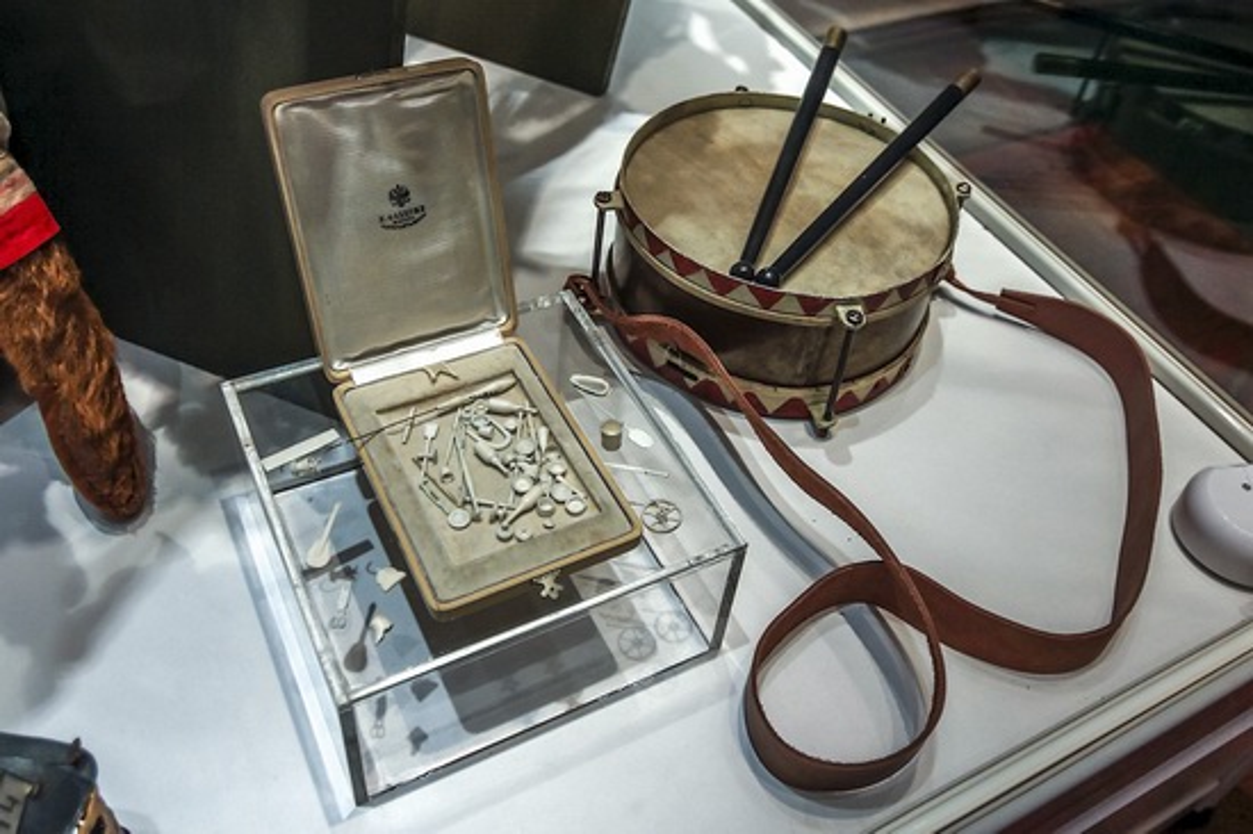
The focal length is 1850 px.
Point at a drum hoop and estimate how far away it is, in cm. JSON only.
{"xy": [759, 292], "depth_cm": 100.6}
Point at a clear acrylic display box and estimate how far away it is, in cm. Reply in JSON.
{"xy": [509, 643], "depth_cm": 88.9}
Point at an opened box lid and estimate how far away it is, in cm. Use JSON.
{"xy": [392, 210], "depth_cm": 96.2}
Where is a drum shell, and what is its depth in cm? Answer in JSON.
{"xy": [773, 317], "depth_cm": 101.2}
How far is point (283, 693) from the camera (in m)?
0.926
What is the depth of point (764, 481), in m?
1.050
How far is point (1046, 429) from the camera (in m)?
1.105
